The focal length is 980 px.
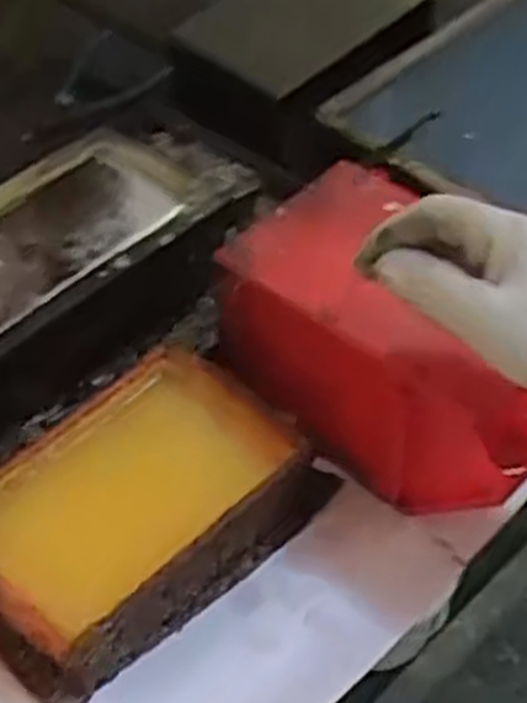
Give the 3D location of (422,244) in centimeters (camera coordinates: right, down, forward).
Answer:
(7.8, -5.2, 49.4)

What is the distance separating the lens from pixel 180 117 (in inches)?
36.62

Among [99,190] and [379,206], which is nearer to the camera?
[379,206]

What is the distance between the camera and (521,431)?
59.3 centimetres

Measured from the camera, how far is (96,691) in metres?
0.547

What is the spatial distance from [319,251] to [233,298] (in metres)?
0.064

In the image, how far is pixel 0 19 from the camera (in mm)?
1083

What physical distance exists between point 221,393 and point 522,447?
0.188 m

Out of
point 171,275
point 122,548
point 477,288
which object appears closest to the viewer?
point 477,288

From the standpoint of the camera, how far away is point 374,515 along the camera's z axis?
62.3 cm

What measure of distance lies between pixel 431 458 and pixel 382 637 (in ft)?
0.360

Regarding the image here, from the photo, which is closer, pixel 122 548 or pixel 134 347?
pixel 122 548

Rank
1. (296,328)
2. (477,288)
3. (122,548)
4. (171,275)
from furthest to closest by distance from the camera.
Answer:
(171,275)
(296,328)
(122,548)
(477,288)

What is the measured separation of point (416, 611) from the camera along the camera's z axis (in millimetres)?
592

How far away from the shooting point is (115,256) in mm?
686

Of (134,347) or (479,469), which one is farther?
(134,347)

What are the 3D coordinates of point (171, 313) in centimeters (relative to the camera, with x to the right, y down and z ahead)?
(-7.1, -2.9, 75.7)

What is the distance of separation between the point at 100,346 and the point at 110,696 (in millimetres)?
282

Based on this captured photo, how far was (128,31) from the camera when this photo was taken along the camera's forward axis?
1.104 metres

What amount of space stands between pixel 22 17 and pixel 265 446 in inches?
27.64

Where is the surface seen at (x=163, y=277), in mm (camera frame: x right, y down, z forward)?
(-75, -55, 728)

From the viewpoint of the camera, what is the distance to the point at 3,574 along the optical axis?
53.7 centimetres

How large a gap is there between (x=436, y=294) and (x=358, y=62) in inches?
20.04
